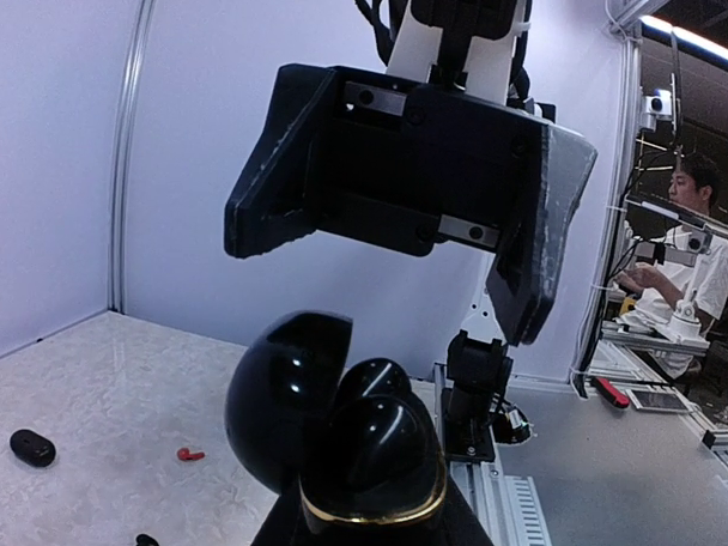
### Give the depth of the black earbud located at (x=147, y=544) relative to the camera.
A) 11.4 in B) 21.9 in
A

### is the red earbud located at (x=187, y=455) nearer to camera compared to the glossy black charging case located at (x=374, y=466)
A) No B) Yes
A

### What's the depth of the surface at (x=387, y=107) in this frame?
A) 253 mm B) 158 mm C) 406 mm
B

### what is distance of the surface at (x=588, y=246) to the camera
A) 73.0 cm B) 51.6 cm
A

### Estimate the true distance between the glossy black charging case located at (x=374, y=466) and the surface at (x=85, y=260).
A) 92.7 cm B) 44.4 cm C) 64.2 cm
A

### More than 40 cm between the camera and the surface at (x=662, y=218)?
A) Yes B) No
A

